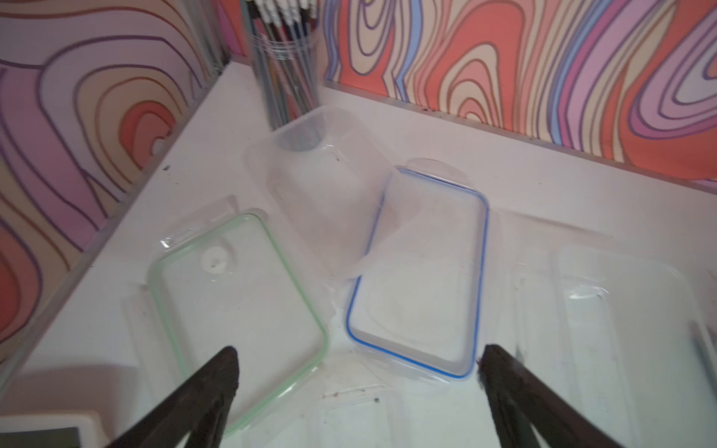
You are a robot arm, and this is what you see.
Measured along the approach axis, the fingertips are short of the blue-rimmed lid at (414, 304) by 0.166 metres.
The blue-rimmed lid at (414, 304) lies to the gripper's right.
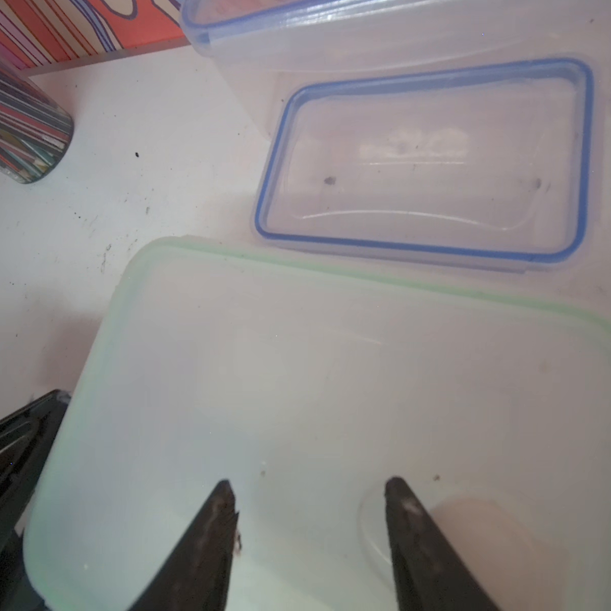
Measured along the approach axis, the fingertips are short of the frosted lid at (434, 168) by 0.149 metres.
The frosted lid at (434, 168) lies to the gripper's right.
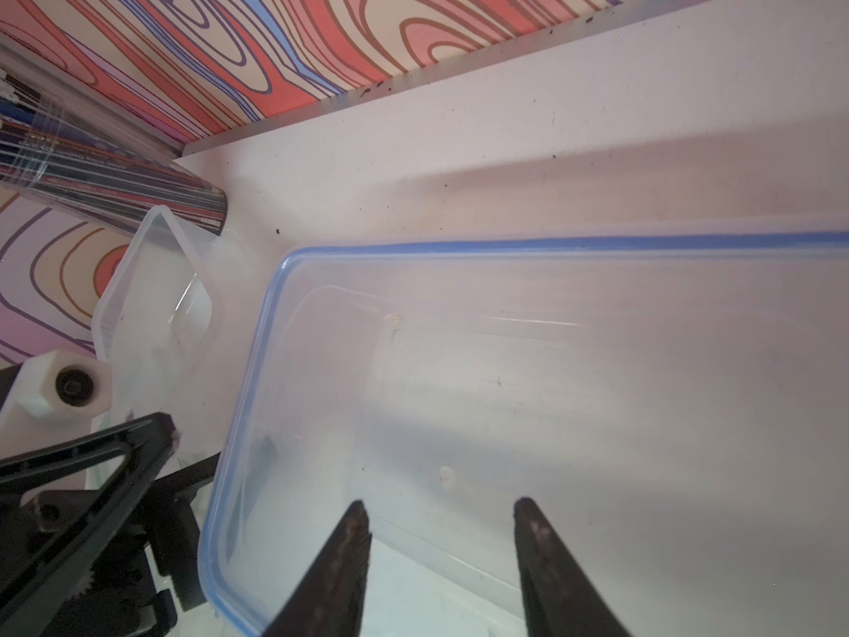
Measured along the approach axis, the fingertips are short of the lid at (712, 392) by 0.062 metres.
The lid at (712, 392) lies to the gripper's right.
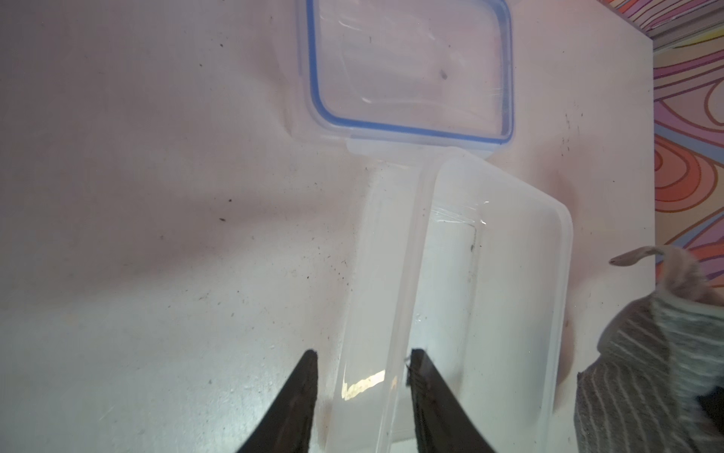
Measured along the approach axis, the fingertips are short of the frosted lid at (408, 71) by 0.150 metres.
The frosted lid at (408, 71) lies to the gripper's right.
